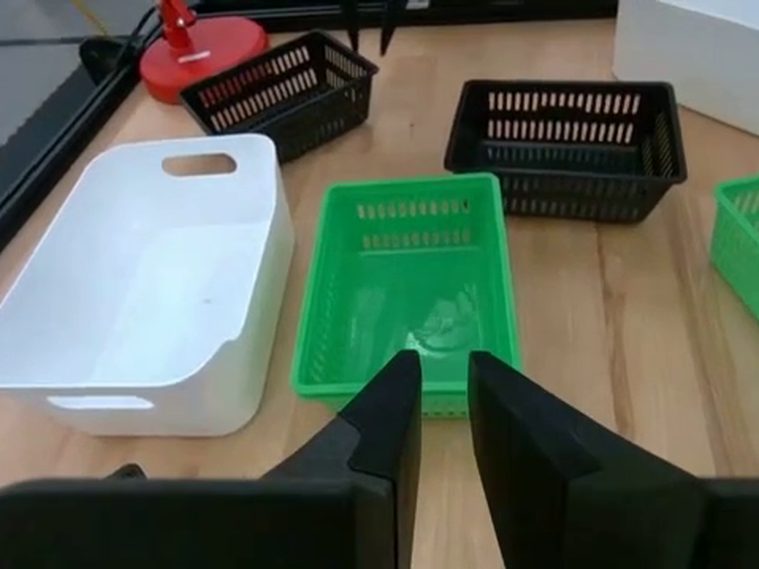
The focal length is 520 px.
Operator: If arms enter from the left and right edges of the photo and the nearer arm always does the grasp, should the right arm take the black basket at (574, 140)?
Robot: Yes.
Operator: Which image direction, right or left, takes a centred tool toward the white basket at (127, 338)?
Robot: Left.
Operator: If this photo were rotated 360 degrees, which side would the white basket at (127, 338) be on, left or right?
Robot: Left.
